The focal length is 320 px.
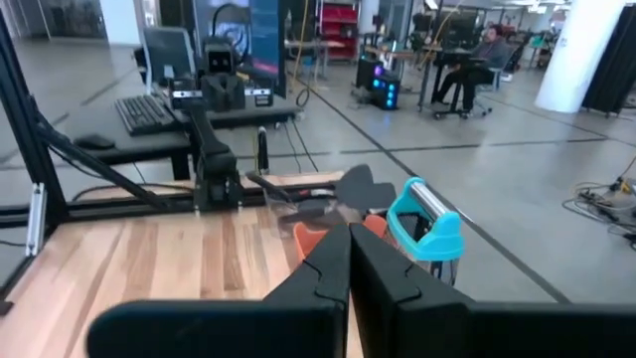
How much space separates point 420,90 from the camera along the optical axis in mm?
5603

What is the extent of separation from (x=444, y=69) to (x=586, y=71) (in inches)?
85.43

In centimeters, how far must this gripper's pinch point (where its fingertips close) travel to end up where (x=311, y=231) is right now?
66.4

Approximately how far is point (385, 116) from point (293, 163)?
2.25 meters

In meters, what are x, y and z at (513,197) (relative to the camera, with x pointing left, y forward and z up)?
(-1.769, 2.926, -0.155)

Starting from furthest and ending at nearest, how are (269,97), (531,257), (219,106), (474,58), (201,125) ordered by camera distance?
(474,58) → (531,257) → (201,125) → (269,97) → (219,106)

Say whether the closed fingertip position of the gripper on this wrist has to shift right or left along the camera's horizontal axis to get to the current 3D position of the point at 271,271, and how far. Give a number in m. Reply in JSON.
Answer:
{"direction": "left", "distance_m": 0.106}

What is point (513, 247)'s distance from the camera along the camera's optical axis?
2255 millimetres

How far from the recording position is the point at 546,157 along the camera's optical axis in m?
3.85

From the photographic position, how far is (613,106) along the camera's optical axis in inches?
207.59

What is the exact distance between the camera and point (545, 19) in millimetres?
5399

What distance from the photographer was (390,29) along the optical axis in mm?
5138

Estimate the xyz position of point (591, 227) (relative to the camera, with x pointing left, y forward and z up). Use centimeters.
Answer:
(-218.5, 256.9, -37.5)

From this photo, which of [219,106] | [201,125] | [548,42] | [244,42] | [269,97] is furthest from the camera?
[548,42]

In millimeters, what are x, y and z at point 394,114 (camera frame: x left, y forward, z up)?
(-1162, 4984, 1007)

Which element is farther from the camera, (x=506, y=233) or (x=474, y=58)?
(x=474, y=58)

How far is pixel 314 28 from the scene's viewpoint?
5.32m

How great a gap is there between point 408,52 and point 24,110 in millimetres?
5009

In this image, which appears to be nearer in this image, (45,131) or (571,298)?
(45,131)

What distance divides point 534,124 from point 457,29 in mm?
1934

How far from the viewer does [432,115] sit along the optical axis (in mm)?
5022

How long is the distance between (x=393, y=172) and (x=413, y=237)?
2743 mm

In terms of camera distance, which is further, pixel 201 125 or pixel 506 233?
pixel 506 233

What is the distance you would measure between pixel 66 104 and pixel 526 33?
6557 mm

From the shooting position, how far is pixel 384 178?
3.05 meters

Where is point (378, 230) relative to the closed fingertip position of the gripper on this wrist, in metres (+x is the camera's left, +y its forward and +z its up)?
(-0.121, 0.606, -0.091)

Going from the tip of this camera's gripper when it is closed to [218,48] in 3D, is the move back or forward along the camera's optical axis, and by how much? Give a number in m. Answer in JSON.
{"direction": "forward", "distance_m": 0.474}
